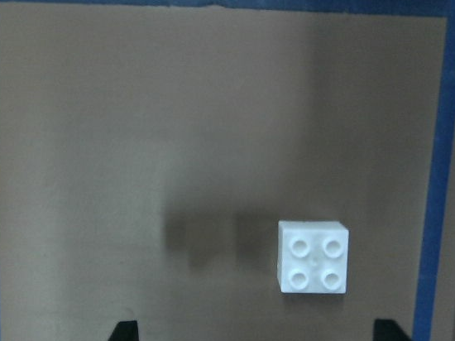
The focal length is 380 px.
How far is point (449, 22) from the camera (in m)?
0.174
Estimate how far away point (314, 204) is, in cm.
18.3
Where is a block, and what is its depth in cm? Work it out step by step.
Pixel: (313, 247)
Endpoints: (312, 292), (313, 221)
Span in pixels = √((313 - 312)² + (292 - 221)²) = 71 px
Real span ≈ 3.3 cm
Distance from the camera = focal length × real span / span in pixels = 380 × 3.3 / 71 = 17.7 cm
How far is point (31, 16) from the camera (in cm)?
18.0
